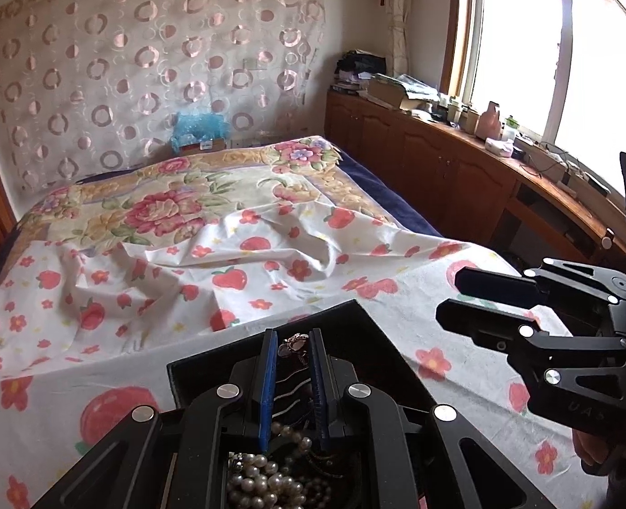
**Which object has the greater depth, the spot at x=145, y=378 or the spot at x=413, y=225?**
The spot at x=413, y=225.

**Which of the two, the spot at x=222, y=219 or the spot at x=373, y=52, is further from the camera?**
The spot at x=373, y=52.

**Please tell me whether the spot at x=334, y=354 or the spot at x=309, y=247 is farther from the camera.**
The spot at x=309, y=247.

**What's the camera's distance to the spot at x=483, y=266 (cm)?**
About 32.7 cm.

